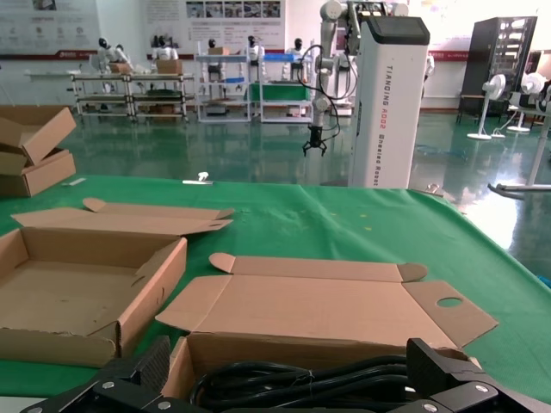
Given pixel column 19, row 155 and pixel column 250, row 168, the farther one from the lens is pixel column 250, row 168.
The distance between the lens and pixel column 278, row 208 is 68.4 centimeters.
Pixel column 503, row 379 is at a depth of 30.0 centimeters.
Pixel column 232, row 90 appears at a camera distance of 592.9 centimeters.
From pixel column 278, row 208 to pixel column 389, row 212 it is 21.9 centimeters.
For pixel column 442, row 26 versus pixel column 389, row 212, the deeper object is pixel column 442, row 26.
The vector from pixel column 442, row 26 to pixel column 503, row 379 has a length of 630.7 centimeters.
